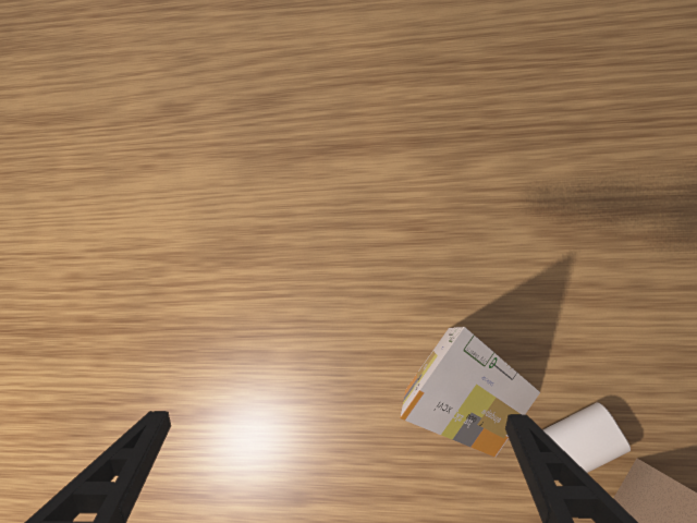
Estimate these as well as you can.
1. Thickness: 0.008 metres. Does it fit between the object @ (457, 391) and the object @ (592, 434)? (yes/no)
Yes
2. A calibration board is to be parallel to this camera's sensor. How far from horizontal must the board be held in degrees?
12
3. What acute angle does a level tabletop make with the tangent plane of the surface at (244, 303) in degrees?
0
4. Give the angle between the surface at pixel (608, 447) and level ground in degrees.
3
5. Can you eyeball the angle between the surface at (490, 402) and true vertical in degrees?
34
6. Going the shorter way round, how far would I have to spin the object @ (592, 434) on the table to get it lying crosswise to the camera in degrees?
28
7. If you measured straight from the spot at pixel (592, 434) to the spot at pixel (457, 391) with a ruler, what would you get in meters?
0.113
